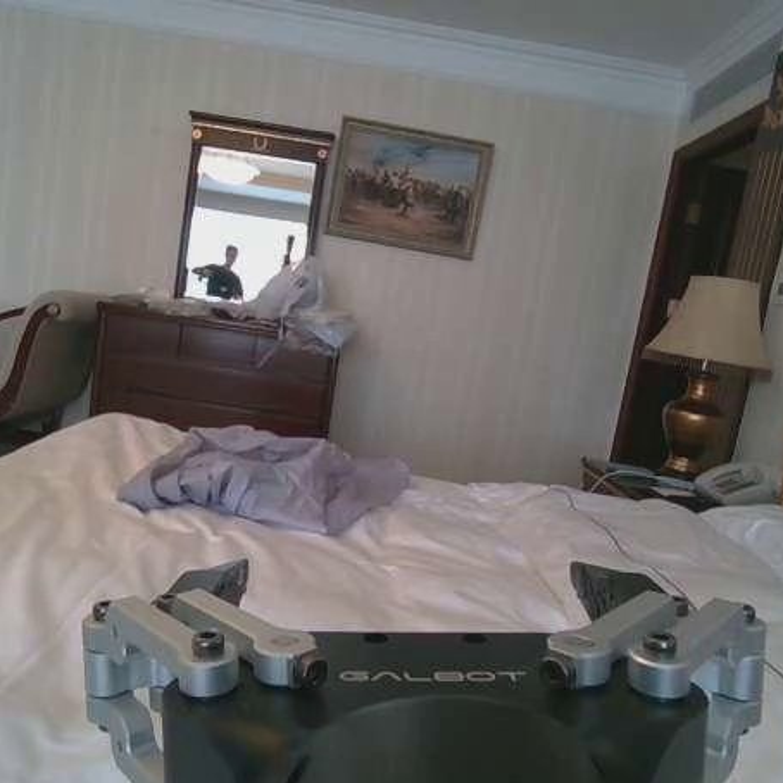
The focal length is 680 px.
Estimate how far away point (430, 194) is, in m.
3.548
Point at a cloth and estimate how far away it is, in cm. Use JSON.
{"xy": [302, 483], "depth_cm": 127.6}
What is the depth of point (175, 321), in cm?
318.1
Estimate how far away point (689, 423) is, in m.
2.398
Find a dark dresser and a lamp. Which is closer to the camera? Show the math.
Dark dresser: at (183, 371), depth ≈ 321.5 cm
Lamp: at (713, 326), depth ≈ 227.5 cm
Depths: 227.5 < 321.5
Closer: lamp
